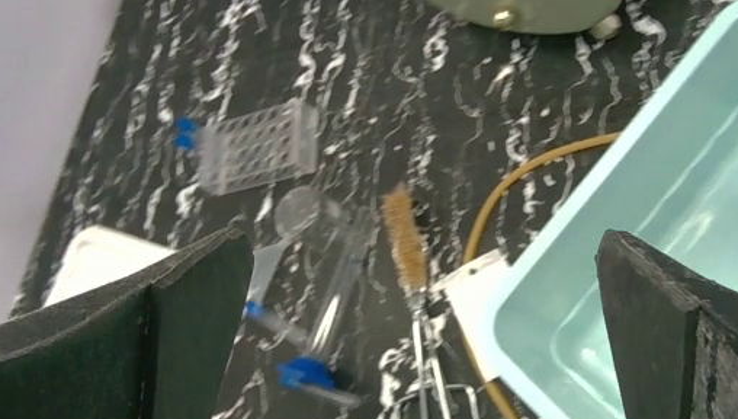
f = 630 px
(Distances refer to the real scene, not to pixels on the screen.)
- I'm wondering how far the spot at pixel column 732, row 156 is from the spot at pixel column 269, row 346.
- around 46.1 cm
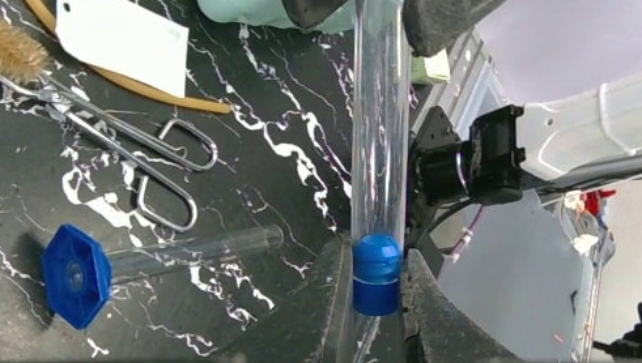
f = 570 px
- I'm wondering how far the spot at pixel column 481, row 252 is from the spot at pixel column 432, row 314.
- around 65.8 cm
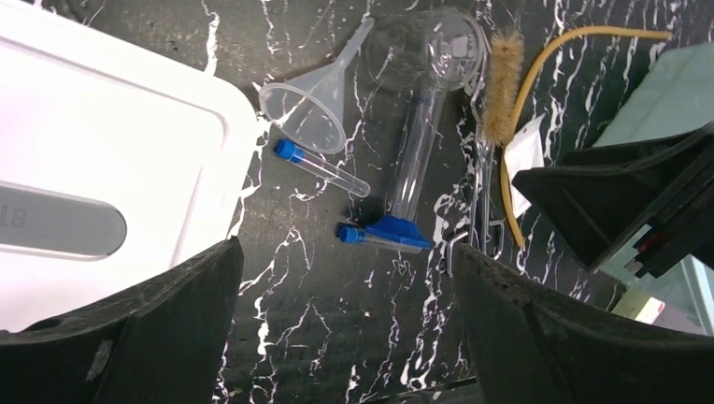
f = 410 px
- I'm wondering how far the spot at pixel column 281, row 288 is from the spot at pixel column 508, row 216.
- around 25.2 cm
